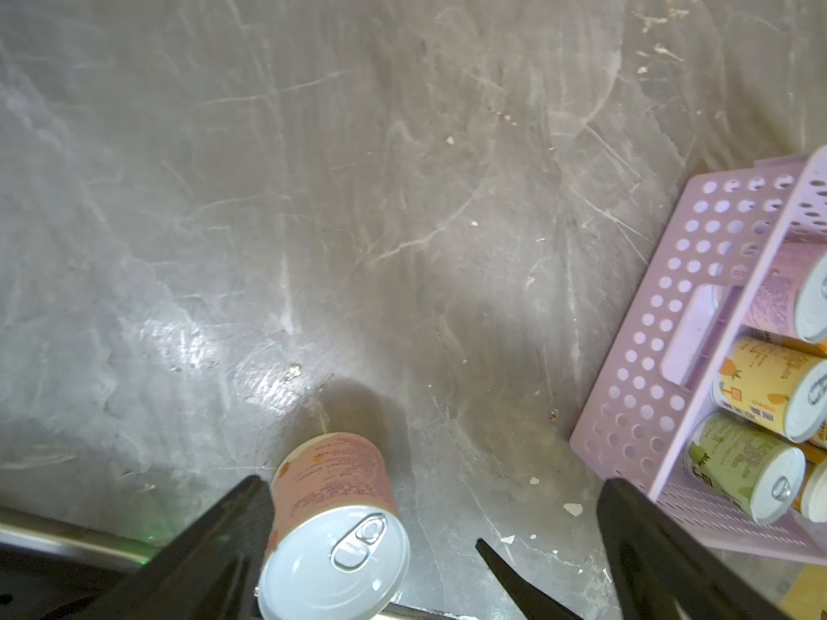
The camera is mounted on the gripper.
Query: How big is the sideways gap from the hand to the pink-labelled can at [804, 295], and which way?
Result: 29.6 cm right
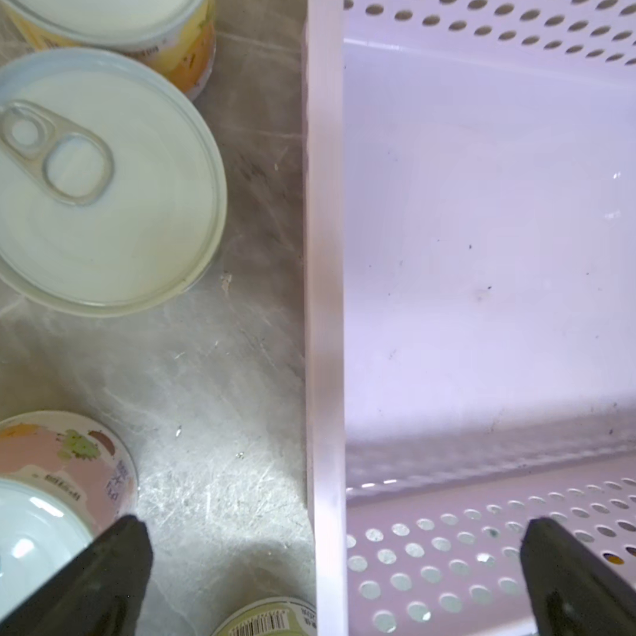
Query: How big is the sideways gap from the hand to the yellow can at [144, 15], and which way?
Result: 5.8 cm left
